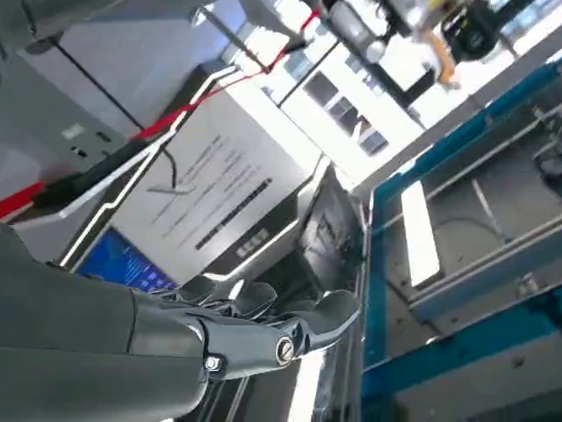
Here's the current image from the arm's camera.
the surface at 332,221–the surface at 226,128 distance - 245 cm
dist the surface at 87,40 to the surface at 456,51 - 211 cm
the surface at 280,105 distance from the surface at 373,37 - 377 cm
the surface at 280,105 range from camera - 523 cm
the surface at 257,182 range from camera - 505 cm
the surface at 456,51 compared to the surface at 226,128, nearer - The surface at 456,51
